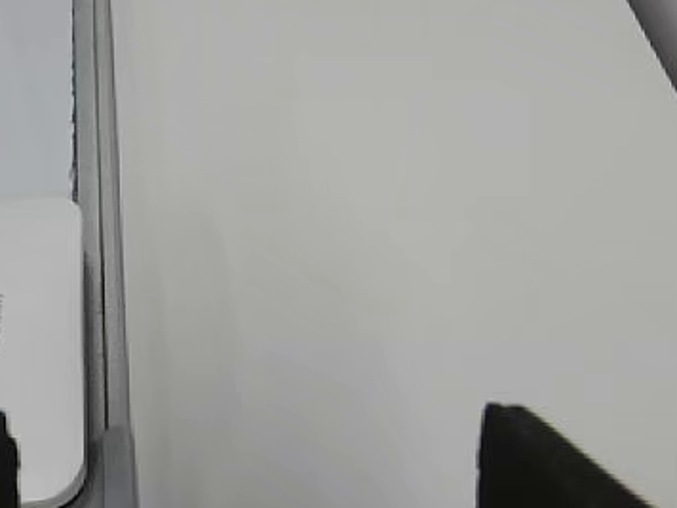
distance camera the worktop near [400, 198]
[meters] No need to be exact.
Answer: Approx. 0.44 m
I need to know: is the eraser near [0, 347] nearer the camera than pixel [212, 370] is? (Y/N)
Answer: Y
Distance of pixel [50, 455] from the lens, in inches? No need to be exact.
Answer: Approx. 12 in
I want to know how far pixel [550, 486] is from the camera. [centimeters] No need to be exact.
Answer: Approx. 10 cm
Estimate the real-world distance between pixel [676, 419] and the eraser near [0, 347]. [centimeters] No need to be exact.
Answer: Approx. 26 cm
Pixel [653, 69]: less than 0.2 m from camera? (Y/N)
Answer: N
